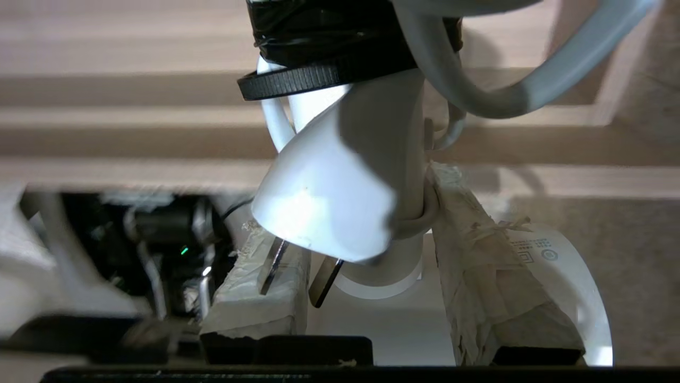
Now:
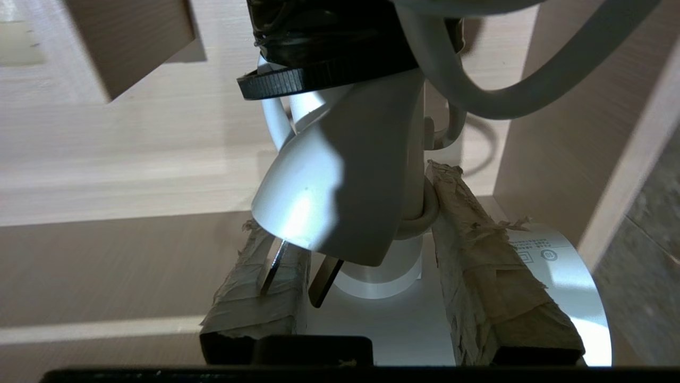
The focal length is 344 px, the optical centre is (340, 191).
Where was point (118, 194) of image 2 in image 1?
[239, 40]
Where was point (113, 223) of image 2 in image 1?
[228, 73]
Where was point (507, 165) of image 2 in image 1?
[553, 22]
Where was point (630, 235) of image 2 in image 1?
[659, 99]
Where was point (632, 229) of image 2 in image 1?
[662, 93]
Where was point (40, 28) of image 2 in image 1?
out of view
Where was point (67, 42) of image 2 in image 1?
out of view
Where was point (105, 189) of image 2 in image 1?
[231, 35]
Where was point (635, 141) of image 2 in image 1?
out of view
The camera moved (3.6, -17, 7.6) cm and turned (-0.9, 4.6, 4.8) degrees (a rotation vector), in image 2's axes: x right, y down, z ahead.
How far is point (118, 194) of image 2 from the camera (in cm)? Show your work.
Same point in image 1: (239, 40)
Lens distortion: small
Corrected for the turn = (239, 40) rotated by (0.9, -4.6, -4.8) degrees = (194, 40)
Parallax in y = 40 - 194 = -154 px
Pixels from centre = 40 - 191 = -151 px
Depth = (focal length * move down - pixels from centre * move ahead) / parallax = (344 * (-17) - (-151) * 7.6) / (-154) = (-5848 - (-1147.6)) / (-154) = -4700.4 / (-154) = 30.5 cm
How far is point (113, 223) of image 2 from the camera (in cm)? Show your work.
Same point in image 1: (228, 73)
Lens distortion: small
Corrected for the turn = (228, 73) rotated by (0.9, -4.6, -4.8) degrees = (186, 74)
Parallax in y = 74 - 223 = -149 px
Pixels from centre = 74 - 191 = -117 px
Depth = (focal length * move down - pixels from centre * move ahead) / parallax = (344 * (-17) - (-117) * 7.6) / (-149) = (-5848 - (-889.2)) / (-149) = -4958.8 / (-149) = 33.3 cm
